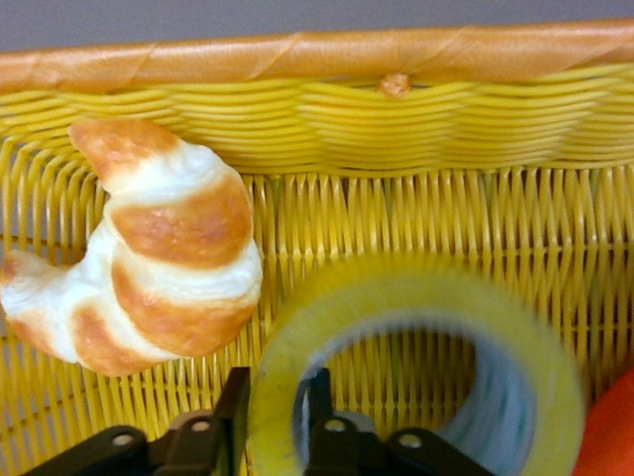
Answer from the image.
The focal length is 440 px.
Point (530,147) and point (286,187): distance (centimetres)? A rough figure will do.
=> 10 cm.
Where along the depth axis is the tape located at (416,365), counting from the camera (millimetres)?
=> 196 mm.
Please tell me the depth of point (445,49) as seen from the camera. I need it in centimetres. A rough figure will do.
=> 12 cm.
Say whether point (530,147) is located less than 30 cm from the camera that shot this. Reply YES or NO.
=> YES.
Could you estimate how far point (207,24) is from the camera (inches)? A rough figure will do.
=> 7 in.
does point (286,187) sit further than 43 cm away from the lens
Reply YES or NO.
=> NO.
